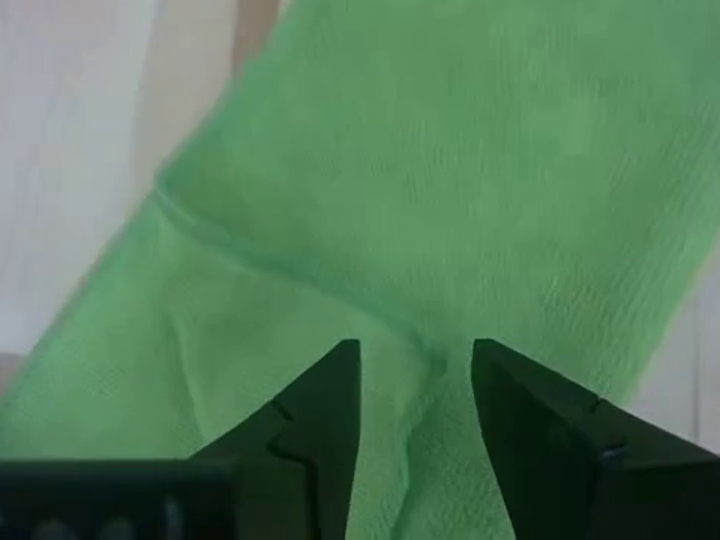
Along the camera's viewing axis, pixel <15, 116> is 16.7 centimeters out.
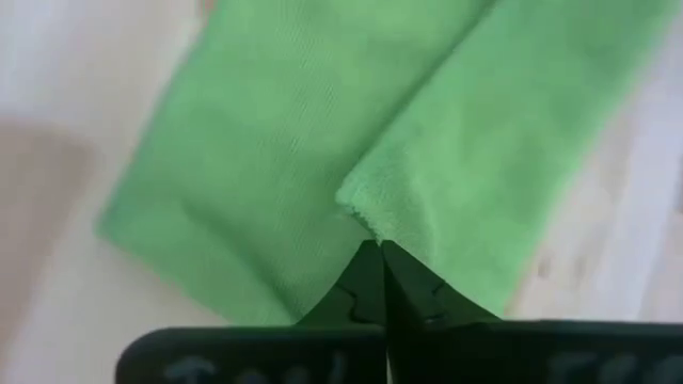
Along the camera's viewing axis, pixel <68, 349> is 14.0 centimeters out.
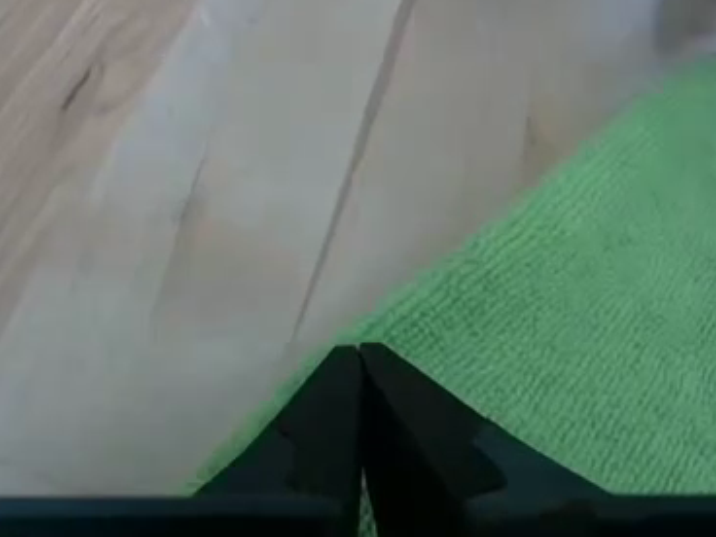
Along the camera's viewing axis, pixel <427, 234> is 13.3 centimeters out.
